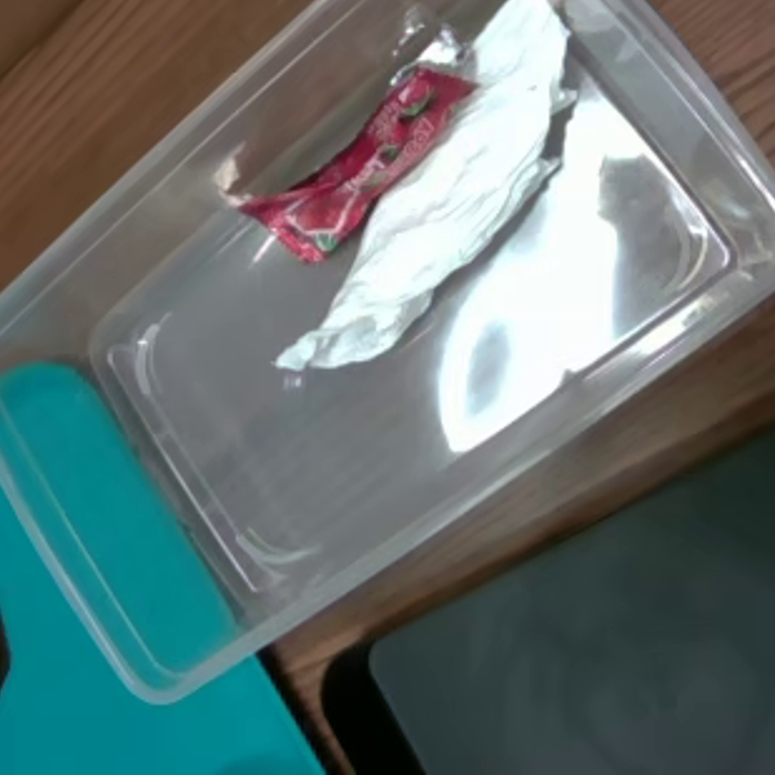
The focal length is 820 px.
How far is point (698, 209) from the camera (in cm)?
36.5
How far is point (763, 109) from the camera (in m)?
0.36
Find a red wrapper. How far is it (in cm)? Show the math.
Location: (309, 214)
Edges: (276, 236), (470, 84)
Apparent size = sqrt((470 - 276)**2 + (236 - 84)**2) = 246 px
True size ~ 11.6 cm
Distance = focal length * true size / apparent size = 820 * 11.6 / 246 = 38.7 cm
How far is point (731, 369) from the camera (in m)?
0.36
